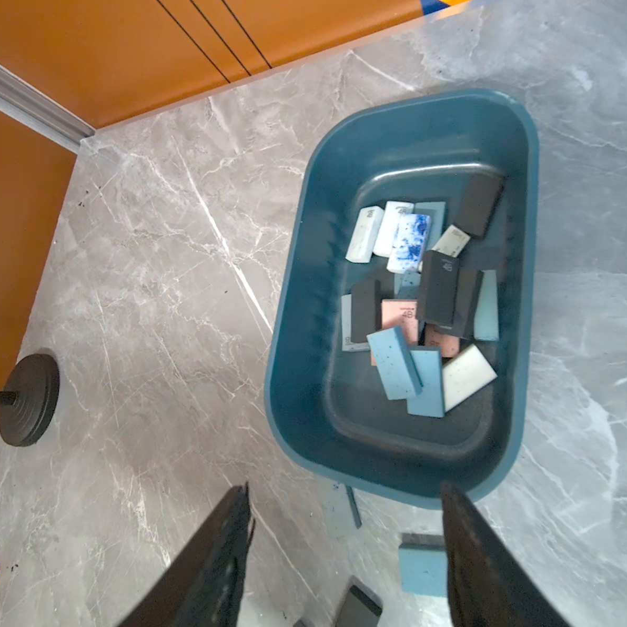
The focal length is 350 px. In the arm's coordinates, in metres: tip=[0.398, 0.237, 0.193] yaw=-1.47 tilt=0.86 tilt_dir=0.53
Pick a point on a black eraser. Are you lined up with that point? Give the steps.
Black eraser: at (483, 189)
Where the gripper would land if it went straight down: (455, 456)
Error right in the picture ≈ 0.037 m
Error up in the picture ≈ 0.178 m
Picture right, in the arm's axes = (cos(yaw), sin(yaw)) = (cos(-1.47), sin(-1.47)) = (0.101, -0.995)
Picture up, in the arm's axes = (-sin(yaw), cos(yaw)) = (0.995, 0.101)
Move = error right × picture right + error up × picture up = 0.037 × (0.101, -0.995) + 0.178 × (0.995, 0.101) = (0.181, -0.019) m
Target = tip + move = (0.398, 0.237) + (0.181, -0.019) = (0.579, 0.218) m
Distance to move = √(0.181² + (-0.019)²) = 0.182 m
Lined up (within 0.02 m)? 0.182 ≥ 0.02, so no
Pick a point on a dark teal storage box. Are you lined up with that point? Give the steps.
Dark teal storage box: at (406, 150)
Where the gripper would land if it went straight down: (455, 456)
Error right in the picture ≈ -0.017 m
Error up in the picture ≈ 0.221 m
Picture right, in the arm's axes = (cos(yaw), sin(yaw)) = (cos(-1.47), sin(-1.47)) = (0.101, -0.995)
Picture up, in the arm's axes = (-sin(yaw), cos(yaw)) = (0.995, 0.101)
Move = error right × picture right + error up × picture up = -0.017 × (0.101, -0.995) + 0.221 × (0.995, 0.101) = (0.218, 0.039) m
Target = tip + move = (0.398, 0.237) + (0.218, 0.039) = (0.616, 0.276) m
Distance to move = √(0.218² + 0.039²) = 0.221 m
Lined up (within 0.02 m)? 0.221 ≥ 0.02, so no
